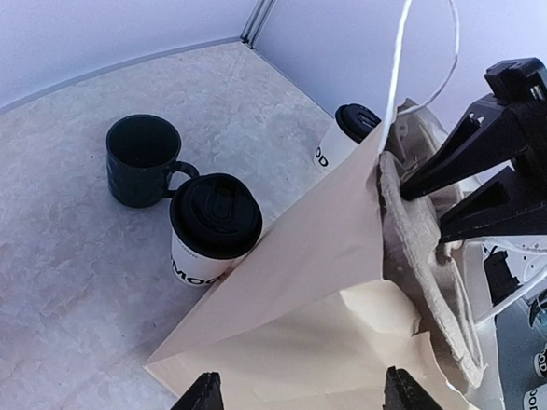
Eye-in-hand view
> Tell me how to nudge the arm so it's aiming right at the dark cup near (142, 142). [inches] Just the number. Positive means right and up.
[-7.8, 0.6]
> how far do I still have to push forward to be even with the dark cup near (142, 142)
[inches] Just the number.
12.7
